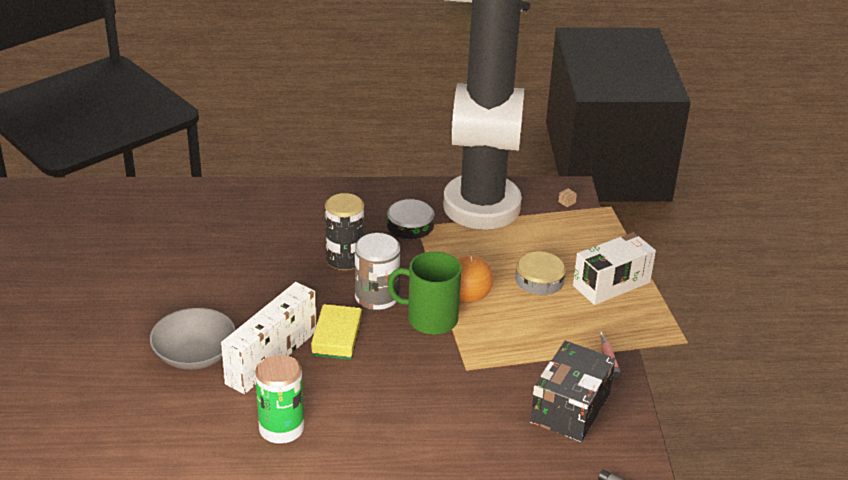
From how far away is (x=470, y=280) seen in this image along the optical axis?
2049 mm

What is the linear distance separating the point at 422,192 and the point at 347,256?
279mm

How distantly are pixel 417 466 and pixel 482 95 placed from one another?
673mm

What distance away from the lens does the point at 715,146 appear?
404.1cm

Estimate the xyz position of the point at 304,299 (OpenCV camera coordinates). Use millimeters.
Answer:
(-187, 93, 1958)

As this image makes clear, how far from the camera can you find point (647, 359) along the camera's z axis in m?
3.212

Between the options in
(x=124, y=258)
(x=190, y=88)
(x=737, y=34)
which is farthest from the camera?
(x=737, y=34)

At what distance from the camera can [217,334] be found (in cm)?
199.8

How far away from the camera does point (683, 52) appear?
4547mm

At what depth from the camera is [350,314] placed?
202.4 centimetres

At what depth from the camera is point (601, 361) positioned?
6.160 ft

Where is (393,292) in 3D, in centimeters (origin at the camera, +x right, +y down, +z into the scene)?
(-5.0, 8.6, 204.4)

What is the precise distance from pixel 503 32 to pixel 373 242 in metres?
0.410

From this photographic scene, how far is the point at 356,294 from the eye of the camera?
208.1 cm

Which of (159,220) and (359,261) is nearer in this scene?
(359,261)

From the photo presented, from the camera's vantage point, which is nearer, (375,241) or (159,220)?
(375,241)

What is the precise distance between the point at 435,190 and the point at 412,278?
1.329 feet

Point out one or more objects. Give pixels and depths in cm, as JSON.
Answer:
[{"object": "bowl", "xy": [191, 338], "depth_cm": 200.0}, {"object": "marker", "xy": [609, 352], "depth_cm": 198.6}]
